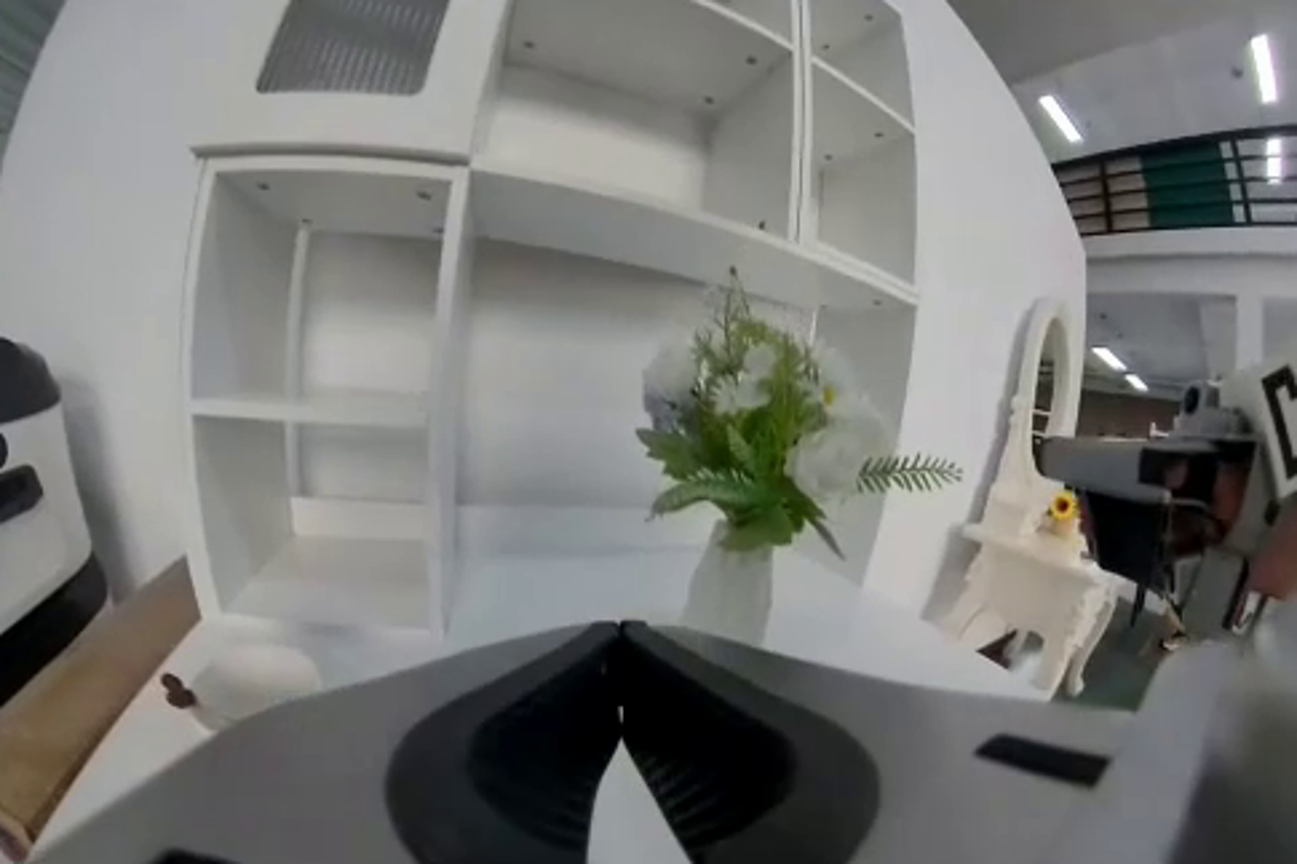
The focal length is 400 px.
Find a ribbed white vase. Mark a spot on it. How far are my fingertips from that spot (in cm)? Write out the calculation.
Where the fingertips would meet: at (635, 616), depth: about 11.0 cm
Ribbed white vase: at (728, 603), depth: about 27.6 cm
Forward = object depth - fingertip depth = 27.6 - 11.0 = 16.6 cm
Right of the fingertips: about 8.1 cm
Down from the fingertips: about 7.3 cm
Distance = sqrt(forward^2 + right^2 + down^2) = sqrt(16.6^2 + 8.1^2 + 7.3^2) = 19.9 cm
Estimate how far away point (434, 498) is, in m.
0.380
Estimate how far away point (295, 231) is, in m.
0.454
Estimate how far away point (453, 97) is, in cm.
30.4
